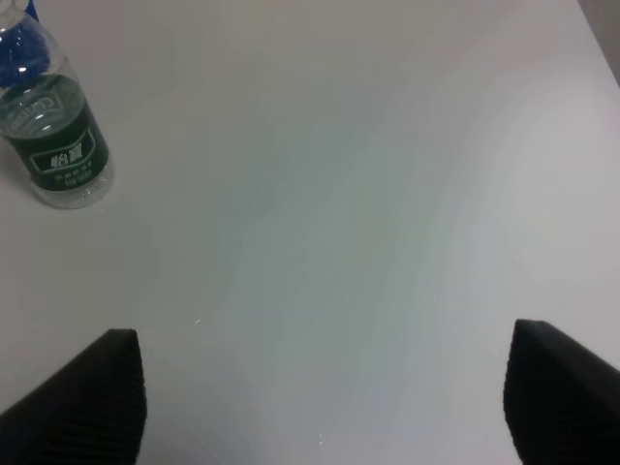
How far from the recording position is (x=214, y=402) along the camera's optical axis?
0.342 m

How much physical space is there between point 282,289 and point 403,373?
0.095m

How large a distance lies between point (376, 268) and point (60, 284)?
211 mm

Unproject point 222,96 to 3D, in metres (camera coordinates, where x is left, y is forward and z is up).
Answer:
(0.073, 0.500, 0.119)

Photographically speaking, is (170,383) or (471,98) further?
(471,98)

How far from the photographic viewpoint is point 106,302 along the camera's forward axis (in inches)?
15.07

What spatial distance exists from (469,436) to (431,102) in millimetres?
277

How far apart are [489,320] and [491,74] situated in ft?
0.795

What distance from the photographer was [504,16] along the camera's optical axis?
0.558m

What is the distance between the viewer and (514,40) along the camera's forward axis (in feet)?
1.764

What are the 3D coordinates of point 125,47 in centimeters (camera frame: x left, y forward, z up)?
(16.7, 54.1, 17.3)

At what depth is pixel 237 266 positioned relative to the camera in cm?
39.8

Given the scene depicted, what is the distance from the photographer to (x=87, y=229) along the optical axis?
1.374 feet

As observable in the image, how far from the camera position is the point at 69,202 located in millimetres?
422

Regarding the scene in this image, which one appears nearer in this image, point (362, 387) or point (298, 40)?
point (362, 387)

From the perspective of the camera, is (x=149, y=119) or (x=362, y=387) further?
(x=149, y=119)

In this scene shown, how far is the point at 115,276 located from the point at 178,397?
0.100m

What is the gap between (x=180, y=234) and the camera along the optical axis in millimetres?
415

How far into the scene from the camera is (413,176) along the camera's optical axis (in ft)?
1.453

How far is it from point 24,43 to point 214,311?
0.193m

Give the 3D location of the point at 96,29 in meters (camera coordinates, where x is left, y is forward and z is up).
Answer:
(0.200, 0.557, 0.195)
